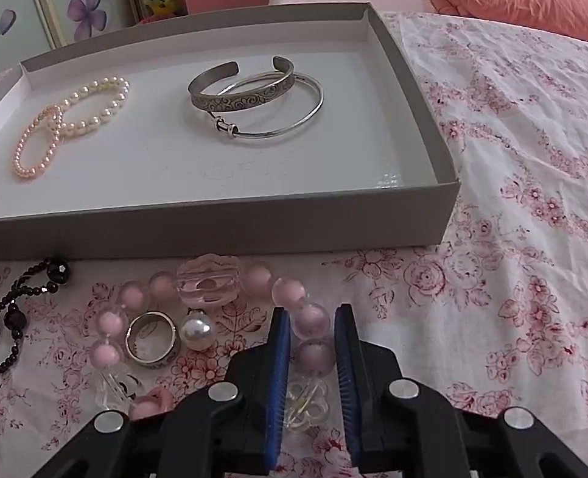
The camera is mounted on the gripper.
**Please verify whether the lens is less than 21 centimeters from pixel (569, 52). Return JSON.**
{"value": false}

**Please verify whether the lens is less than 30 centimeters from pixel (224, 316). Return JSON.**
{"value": true}

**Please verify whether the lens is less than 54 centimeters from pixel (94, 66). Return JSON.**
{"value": true}

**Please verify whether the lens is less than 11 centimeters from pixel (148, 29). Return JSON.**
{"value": false}

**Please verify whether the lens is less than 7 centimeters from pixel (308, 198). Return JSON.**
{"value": false}

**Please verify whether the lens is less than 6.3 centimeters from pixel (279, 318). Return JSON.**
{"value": false}

